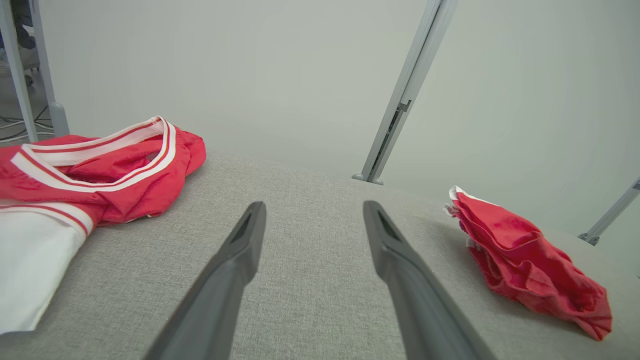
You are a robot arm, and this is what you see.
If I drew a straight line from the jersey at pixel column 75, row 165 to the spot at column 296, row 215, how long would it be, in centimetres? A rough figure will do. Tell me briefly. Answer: Best guess: 24 centimeters.
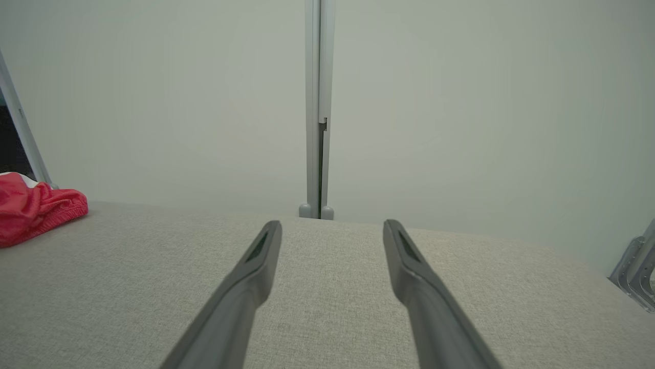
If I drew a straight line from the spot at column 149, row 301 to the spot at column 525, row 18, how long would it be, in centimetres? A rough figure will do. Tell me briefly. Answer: Best guess: 85 centimeters.
